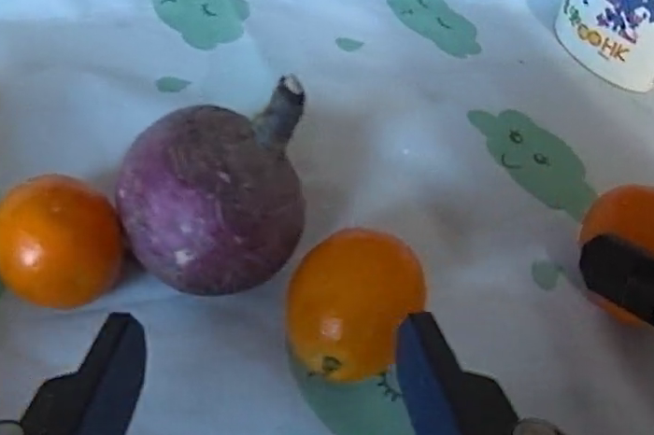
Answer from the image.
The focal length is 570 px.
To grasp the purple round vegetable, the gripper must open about 46 mm.
